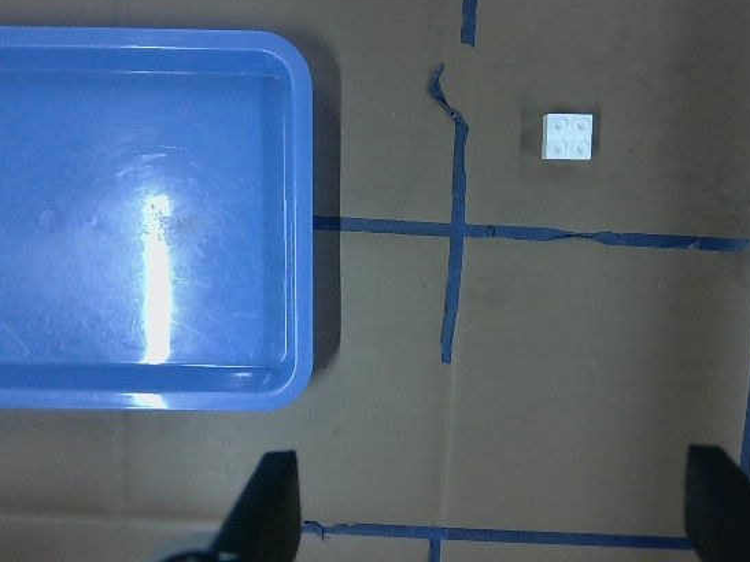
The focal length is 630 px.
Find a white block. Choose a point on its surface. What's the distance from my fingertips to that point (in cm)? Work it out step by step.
Where the fingertips would meet: at (489, 467), depth ~ 16.0 cm
White block: at (565, 133), depth ~ 44.8 cm
Ahead = object depth - fingertip depth = 44.8 - 16.0 = 28.8 cm
Right of the fingertips ~ 7.3 cm
Down from the fingertips ~ -12.7 cm
Total distance = sqrt(ahead**2 + right**2 + down**2) = sqrt(28.8**2 + 7.3**2 + (-12.7)**2) = 32.3 cm
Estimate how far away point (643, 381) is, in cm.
48.9
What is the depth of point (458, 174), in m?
0.469
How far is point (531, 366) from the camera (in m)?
0.485
